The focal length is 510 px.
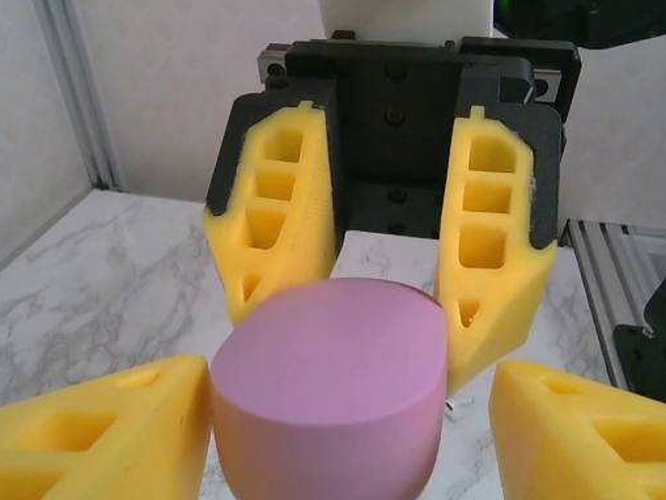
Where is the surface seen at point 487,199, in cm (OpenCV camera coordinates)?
(3.6, -1.2, 11.9)

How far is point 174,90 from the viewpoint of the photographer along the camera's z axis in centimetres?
74.7

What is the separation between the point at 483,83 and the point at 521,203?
0.04m

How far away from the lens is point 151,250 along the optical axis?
67.2 centimetres

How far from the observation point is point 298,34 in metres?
0.66

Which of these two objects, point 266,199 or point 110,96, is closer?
point 266,199

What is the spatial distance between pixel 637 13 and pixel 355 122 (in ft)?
0.43

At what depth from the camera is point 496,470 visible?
43.3 centimetres

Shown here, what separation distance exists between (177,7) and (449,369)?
0.70m

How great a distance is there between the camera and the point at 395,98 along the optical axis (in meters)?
0.15

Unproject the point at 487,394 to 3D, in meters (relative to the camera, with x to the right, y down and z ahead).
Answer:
(0.148, 0.138, 0.493)

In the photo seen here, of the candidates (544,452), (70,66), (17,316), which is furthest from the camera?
(70,66)

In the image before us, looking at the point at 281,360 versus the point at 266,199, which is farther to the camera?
the point at 266,199

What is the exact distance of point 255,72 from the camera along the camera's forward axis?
2.309 feet

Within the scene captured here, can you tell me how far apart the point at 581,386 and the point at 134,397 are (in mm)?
64

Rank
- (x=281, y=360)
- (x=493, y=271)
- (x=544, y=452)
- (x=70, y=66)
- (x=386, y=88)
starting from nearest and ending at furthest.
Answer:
1. (x=544, y=452)
2. (x=281, y=360)
3. (x=493, y=271)
4. (x=386, y=88)
5. (x=70, y=66)

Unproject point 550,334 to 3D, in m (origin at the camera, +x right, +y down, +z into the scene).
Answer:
(0.237, 0.092, 0.556)

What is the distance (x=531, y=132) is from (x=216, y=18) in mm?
646

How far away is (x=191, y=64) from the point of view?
71.7 cm

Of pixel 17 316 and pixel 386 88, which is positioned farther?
pixel 17 316

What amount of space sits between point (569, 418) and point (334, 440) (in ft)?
0.10

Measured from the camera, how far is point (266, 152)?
134 millimetres

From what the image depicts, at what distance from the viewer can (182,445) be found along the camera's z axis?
8.1 centimetres
